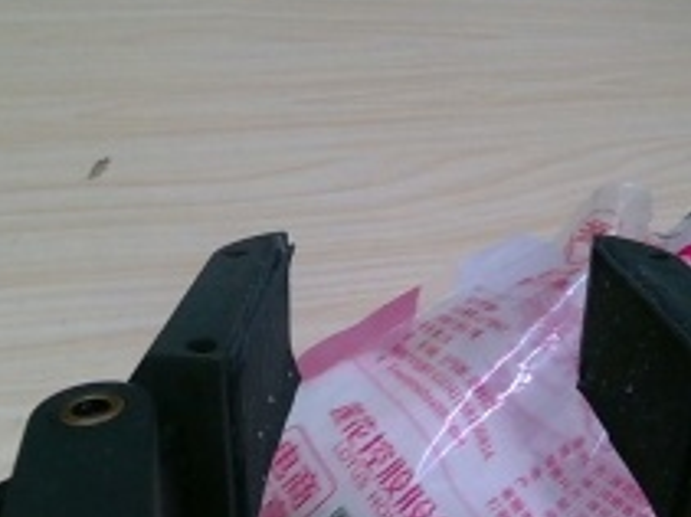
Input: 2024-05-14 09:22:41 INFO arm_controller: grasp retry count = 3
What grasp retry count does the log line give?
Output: 3
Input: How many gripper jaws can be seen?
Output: Two
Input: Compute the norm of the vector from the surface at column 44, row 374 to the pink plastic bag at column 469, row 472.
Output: 14.3 centimeters.
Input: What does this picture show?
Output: Two black gripper jaws are on either side of a shiny pink and white package with red printing, on a pale surface with a wood-grain pattern.
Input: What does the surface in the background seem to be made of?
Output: Light wood or wood-look laminate
